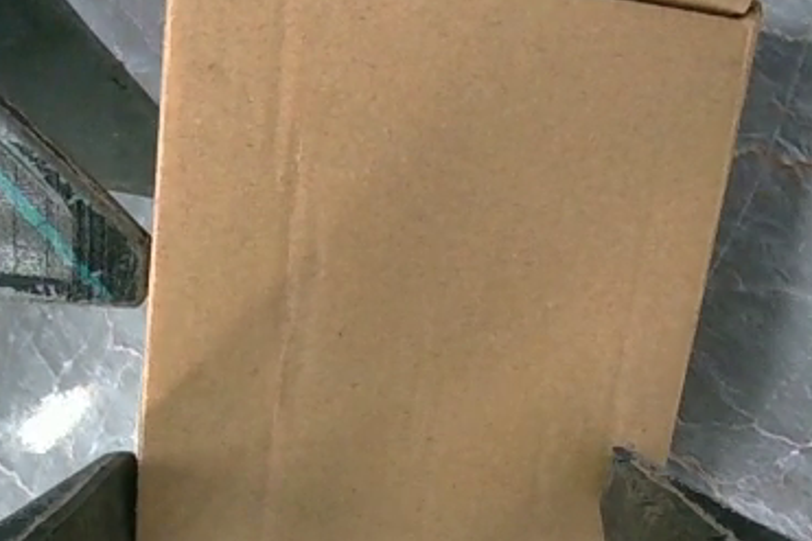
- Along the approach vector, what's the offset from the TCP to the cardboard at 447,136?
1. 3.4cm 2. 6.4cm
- 1
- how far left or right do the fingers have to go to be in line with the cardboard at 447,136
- Right by 1.3cm.
